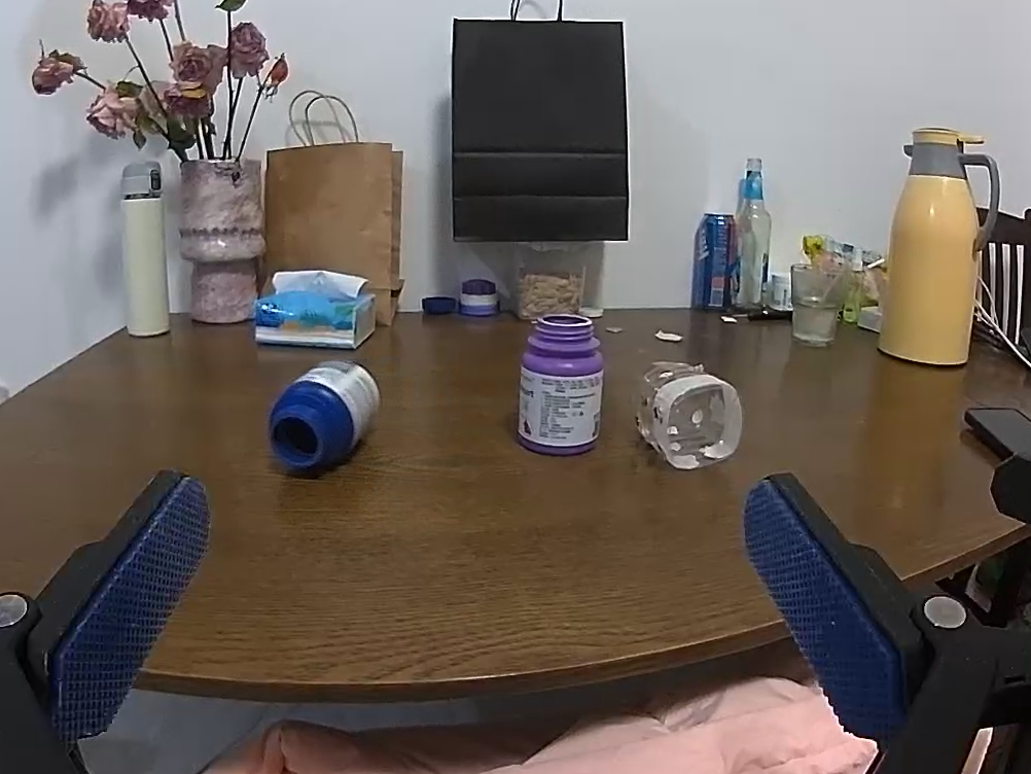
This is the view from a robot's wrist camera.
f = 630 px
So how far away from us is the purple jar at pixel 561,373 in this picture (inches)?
Around 18.0 in

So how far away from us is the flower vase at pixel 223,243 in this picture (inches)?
Around 33.5 in

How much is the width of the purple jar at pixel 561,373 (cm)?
Around 6.2 cm

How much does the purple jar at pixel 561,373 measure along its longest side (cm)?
Around 10.5 cm

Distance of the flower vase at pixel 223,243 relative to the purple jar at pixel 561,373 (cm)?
Around 59.1 cm

